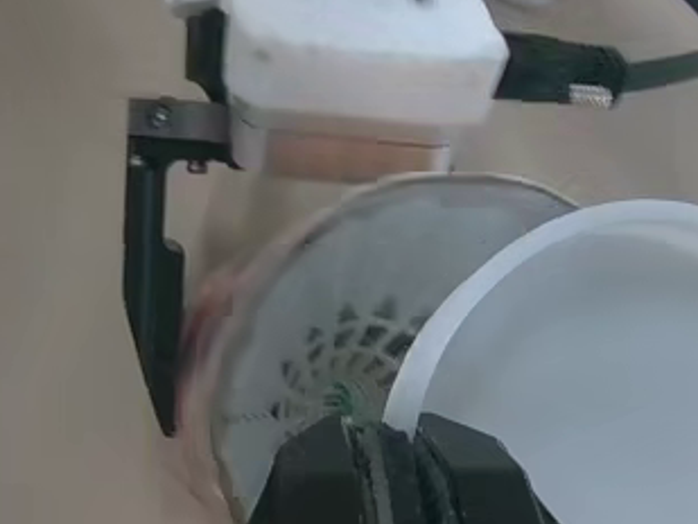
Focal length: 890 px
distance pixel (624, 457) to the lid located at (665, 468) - 0.6 cm
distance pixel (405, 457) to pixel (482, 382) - 3.9 cm
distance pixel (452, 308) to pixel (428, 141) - 6.8 cm
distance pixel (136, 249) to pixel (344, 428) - 12.3 cm
